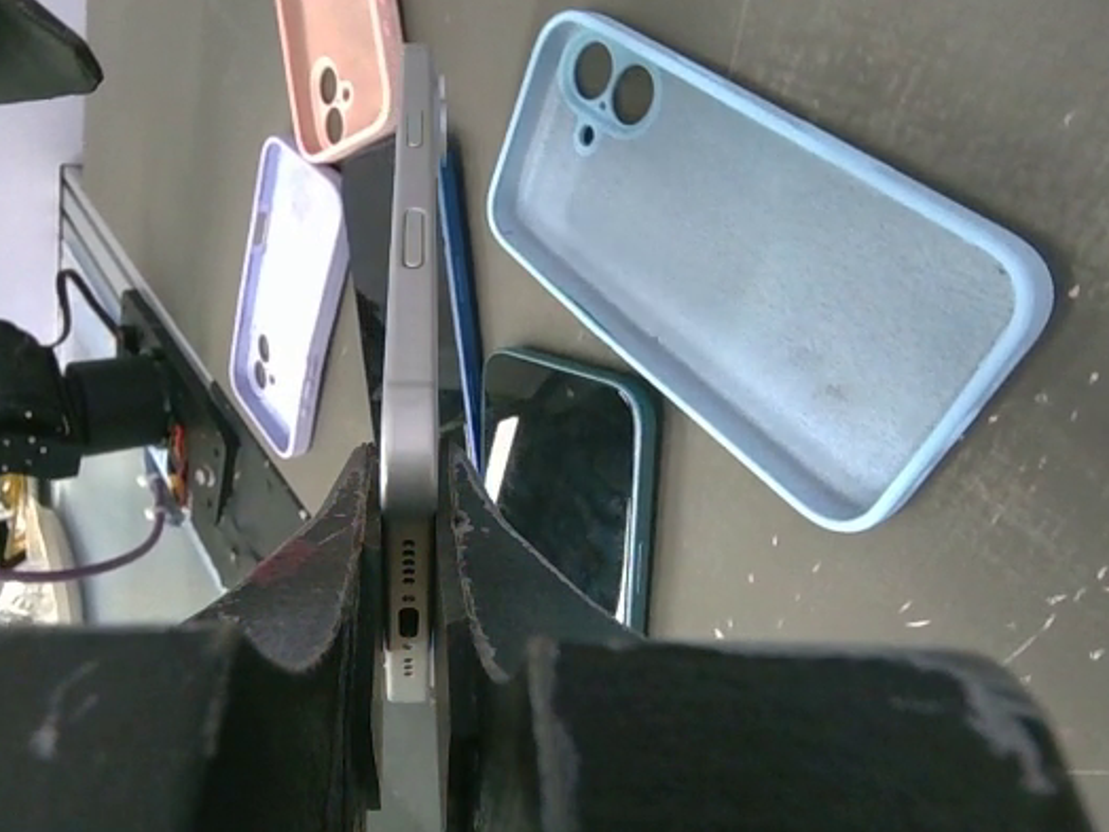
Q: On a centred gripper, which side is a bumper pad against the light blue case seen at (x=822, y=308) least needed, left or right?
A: left
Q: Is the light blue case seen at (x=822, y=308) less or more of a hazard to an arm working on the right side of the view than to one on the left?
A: more
